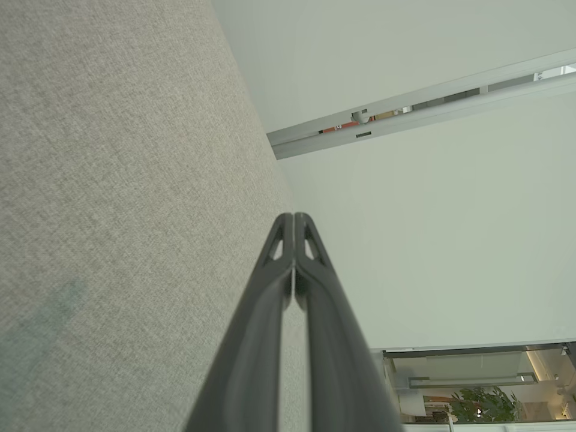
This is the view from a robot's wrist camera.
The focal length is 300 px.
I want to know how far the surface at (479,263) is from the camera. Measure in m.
About 0.868 m

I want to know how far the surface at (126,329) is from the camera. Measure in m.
About 0.155 m

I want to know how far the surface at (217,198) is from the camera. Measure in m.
About 0.249 m

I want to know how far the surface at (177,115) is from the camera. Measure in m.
About 0.219 m

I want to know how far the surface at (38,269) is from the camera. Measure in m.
About 0.121 m

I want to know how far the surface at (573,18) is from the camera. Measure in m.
About 0.500 m

